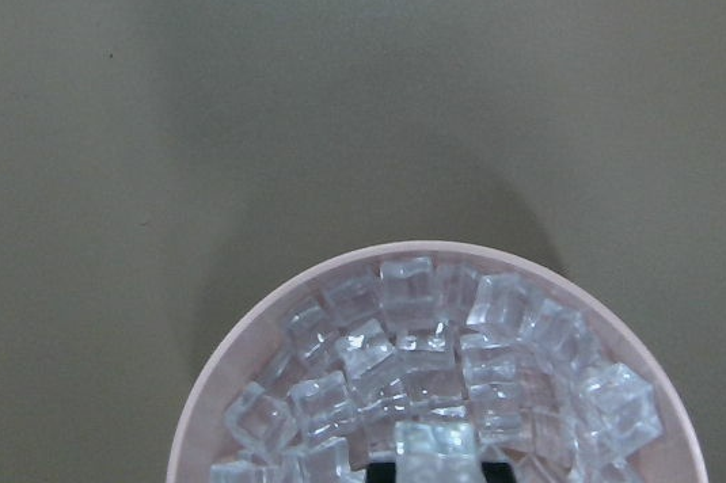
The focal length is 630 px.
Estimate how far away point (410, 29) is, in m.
0.340
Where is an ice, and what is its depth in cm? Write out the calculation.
Location: (258, 418)
Edge pixels: (234, 401), (288, 443)
Span in pixels = sqrt((288 - 234)**2 + (443 - 401)**2) = 68 px
Real span ~ 3.0 cm
Distance from the camera = focal length * real span / span in pixels = 630 * 3.0 / 68 = 27.8 cm
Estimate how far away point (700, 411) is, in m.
0.316
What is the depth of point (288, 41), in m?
0.346
